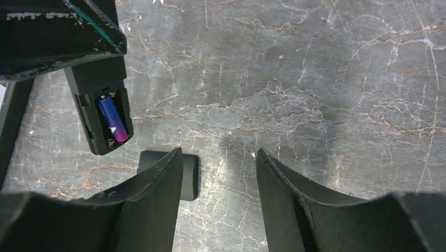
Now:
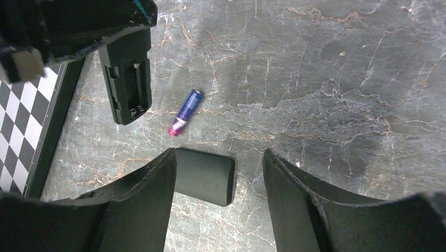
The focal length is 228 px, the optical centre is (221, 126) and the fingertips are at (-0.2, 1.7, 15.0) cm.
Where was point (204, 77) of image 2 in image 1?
[164, 82]
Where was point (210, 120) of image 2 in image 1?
[172, 122]
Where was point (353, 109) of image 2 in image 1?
[293, 103]
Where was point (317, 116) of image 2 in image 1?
[265, 111]
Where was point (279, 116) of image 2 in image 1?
[234, 113]
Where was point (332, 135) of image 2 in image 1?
[278, 126]
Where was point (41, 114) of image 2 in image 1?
out of view
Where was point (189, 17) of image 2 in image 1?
[145, 27]
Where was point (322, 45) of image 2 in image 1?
[264, 50]
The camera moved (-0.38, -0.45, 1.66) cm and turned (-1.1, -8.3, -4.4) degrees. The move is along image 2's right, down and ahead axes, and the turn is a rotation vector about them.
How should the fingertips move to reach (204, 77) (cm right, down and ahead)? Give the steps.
Match in image 1: (164, 82)
Lens distortion: small
With the camera's turn undone = (164, 82) rotated by (1.1, 8.3, 4.4) degrees = (202, 76)
Shift in x = 202 - 204 = -2 px, too small to triangulate
Estimated depth ~ 18.9 cm
Right of the camera = (x - centre x) * depth / focal length = (204 - 221) * 18.9 / 228 = -1.4 cm
Down from the camera = (y - centre y) * depth / focal length = (77 - 126) * 18.9 / 228 = -4.1 cm
Offset = (right, down, depth) - fingertips = (-1.4, -4.1, 18.9) - (-0.2, 1.7, 15.0) = (-1.2, -5.8, 3.9) cm
Is that point where the fingertips would close? no
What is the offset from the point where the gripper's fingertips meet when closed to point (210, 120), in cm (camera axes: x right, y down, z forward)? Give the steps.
Match in image 1: (172, 122)
Lens distortion: small
With the camera's turn undone = (172, 122) rotated by (1.1, 8.3, 4.4) degrees = (206, 115)
Shift in y = 115 - 120 = -5 px, too small to triangulate
Estimated depth ~ 18.6 cm
Right of the camera = (x - centre x) * depth / focal length = (210 - 221) * 18.6 / 228 = -0.9 cm
Down from the camera = (y - centre y) * depth / focal length = (120 - 126) * 18.6 / 228 = -0.5 cm
Offset = (right, down, depth) - fingertips = (-0.9, -0.5, 18.6) - (-0.2, 1.7, 15.0) = (-0.7, -2.2, 3.6) cm
Is that point where the fingertips would close? no
